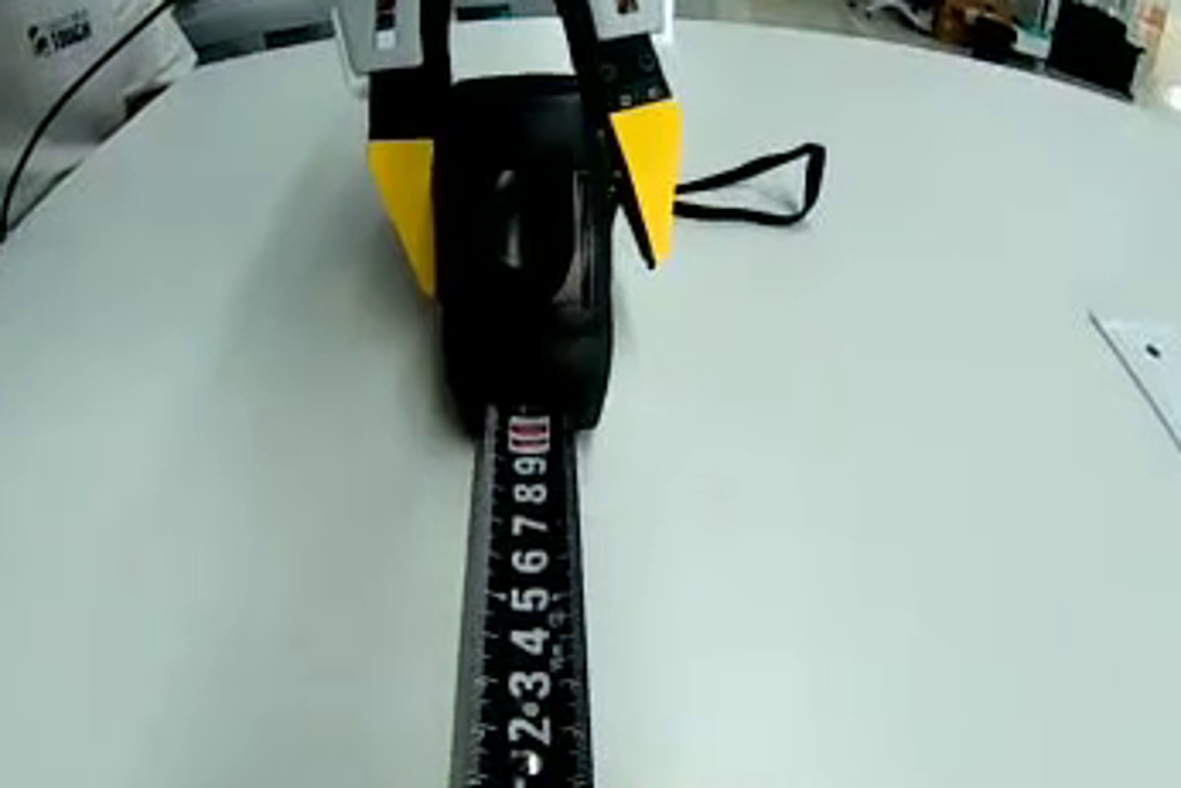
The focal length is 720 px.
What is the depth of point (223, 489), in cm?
19.4
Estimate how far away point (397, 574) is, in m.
0.174
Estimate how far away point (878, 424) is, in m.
0.202
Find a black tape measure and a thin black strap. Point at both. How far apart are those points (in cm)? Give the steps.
Black tape measure: pixel (520, 690), depth ≈ 13.3 cm
Thin black strap: pixel (810, 151), depth ≈ 27.4 cm
Offset in the image plane ≈ 21.5 cm
Depth offset = 27.4 − 13.3 = 14.1 cm
Total distance = √(offset in the image plane² + depth offset²) = √(21.5² + 14.1²) = 25.7 cm
